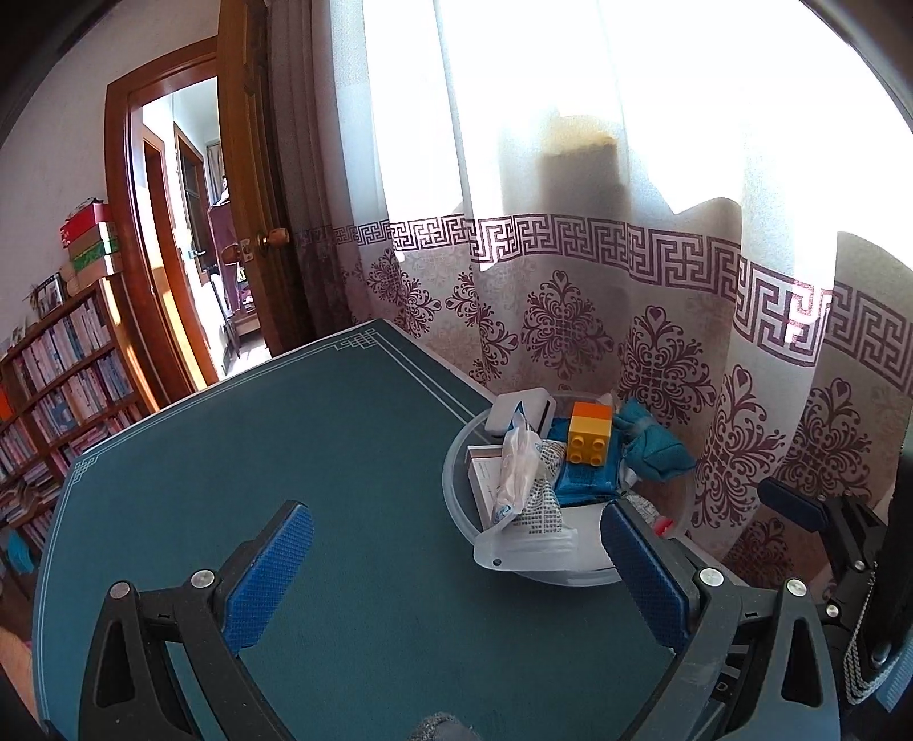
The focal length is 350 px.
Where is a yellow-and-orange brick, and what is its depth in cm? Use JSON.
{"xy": [589, 436], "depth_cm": 24.3}
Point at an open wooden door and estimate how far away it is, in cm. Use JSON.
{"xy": [251, 171], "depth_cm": 63.9}
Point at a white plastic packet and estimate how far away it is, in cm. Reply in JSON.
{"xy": [517, 473], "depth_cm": 24.5}
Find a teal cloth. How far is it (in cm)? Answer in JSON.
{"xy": [657, 451], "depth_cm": 25.5}
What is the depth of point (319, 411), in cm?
45.3
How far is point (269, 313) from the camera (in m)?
0.75
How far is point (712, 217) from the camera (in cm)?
19.5
